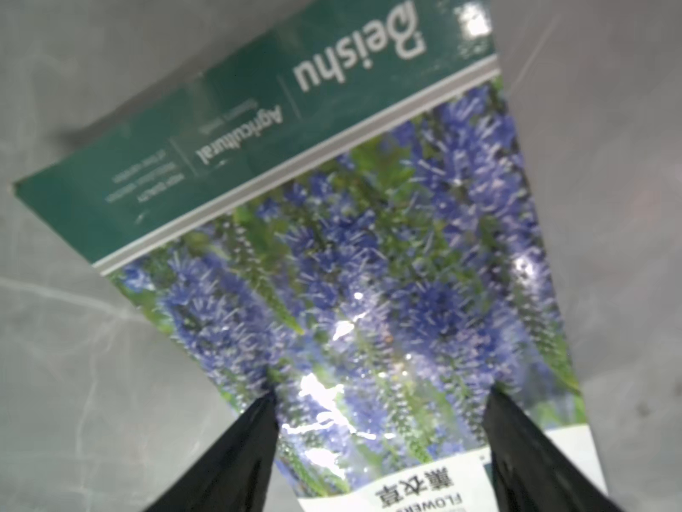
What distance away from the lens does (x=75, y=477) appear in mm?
134

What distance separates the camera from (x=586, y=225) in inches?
2.49

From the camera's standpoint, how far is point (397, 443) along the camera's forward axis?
0.098 metres

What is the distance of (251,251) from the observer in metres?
0.081

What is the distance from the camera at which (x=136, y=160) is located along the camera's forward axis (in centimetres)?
7.8

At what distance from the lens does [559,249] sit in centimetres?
6.6

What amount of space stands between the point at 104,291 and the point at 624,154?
0.467ft

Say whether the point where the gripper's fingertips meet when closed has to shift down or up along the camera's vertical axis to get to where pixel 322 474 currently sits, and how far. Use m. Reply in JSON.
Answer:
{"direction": "down", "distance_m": 0.027}

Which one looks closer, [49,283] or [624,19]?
[624,19]

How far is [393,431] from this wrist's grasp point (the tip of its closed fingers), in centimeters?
0.9

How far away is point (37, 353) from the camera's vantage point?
0.110 meters

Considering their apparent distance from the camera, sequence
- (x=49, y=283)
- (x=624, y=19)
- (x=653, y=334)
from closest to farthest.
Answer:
(x=624, y=19) < (x=653, y=334) < (x=49, y=283)

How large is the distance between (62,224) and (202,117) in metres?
0.053

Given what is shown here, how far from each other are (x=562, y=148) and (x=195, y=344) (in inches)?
4.45

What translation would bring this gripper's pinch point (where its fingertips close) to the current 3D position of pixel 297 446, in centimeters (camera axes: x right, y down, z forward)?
(-2.6, 1.5, 1.0)

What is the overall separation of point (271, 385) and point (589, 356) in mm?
96

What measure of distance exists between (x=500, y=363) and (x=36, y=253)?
0.458 ft

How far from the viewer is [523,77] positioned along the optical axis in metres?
0.056

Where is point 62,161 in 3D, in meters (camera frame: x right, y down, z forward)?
(-0.071, -0.023, 0.082)

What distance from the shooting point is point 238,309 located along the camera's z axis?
89mm

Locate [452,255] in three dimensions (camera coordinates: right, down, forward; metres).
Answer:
(0.029, 0.000, 0.072)

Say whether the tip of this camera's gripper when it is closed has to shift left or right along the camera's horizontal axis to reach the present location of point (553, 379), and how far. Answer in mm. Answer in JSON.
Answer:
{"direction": "right", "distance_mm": 52}

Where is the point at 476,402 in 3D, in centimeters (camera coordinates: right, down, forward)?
(4.3, 4.3, 8.7)

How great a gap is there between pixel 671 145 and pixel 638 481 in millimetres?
104

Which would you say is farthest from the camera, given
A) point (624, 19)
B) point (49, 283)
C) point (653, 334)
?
point (49, 283)

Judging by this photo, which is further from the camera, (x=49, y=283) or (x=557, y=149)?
(x=49, y=283)

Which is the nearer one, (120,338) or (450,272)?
(450,272)
